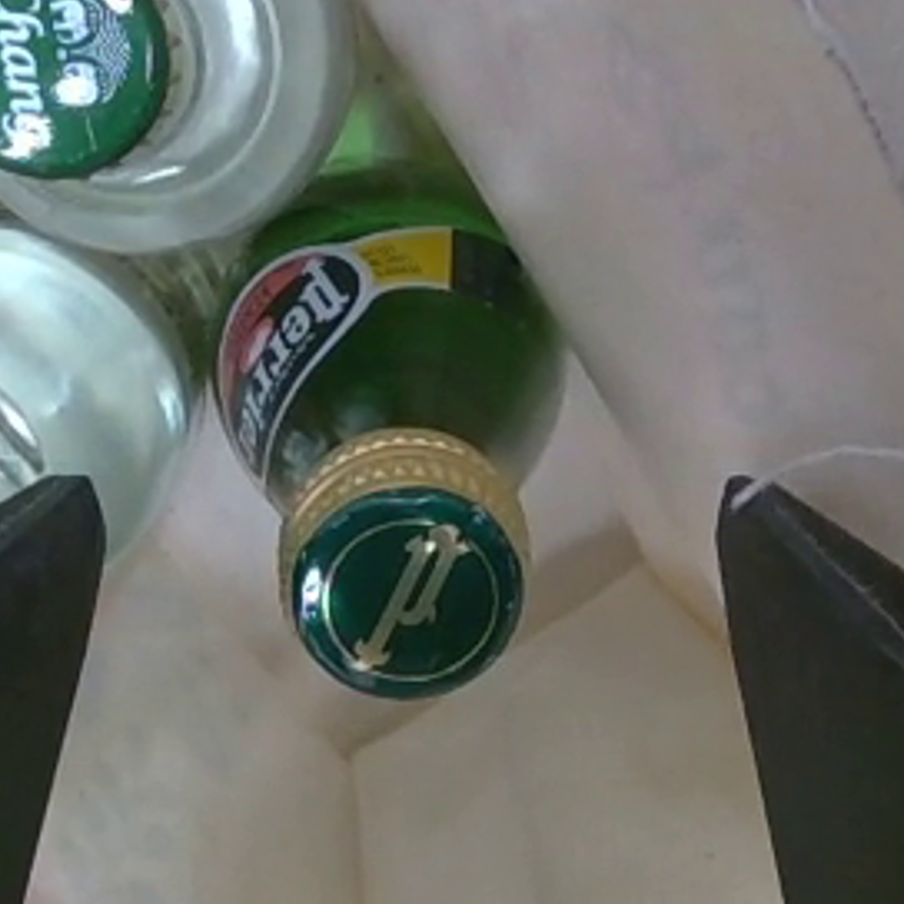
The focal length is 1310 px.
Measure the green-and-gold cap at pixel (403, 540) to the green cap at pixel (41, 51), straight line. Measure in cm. 6.6
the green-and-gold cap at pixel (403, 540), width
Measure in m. 0.026
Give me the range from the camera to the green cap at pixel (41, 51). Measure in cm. 14.2
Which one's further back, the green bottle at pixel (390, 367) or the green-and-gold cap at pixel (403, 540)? green bottle
